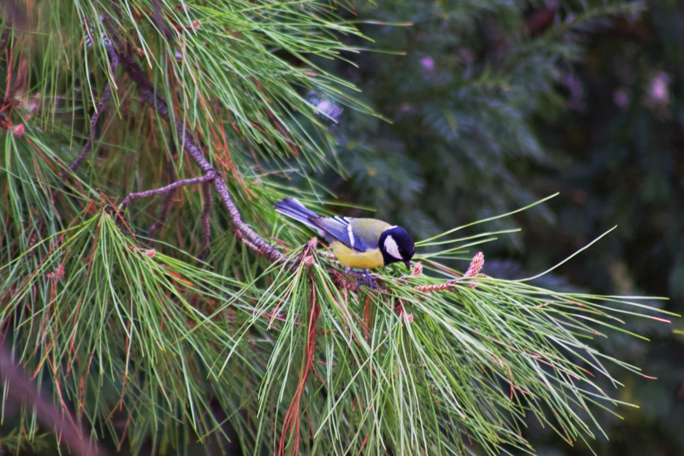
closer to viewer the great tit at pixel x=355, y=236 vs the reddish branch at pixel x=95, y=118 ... The reddish branch.
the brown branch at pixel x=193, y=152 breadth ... 11 millimetres.
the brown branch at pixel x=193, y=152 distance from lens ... 835 millimetres.
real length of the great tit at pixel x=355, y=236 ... 142 millimetres.
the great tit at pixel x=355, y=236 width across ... 48 millimetres.
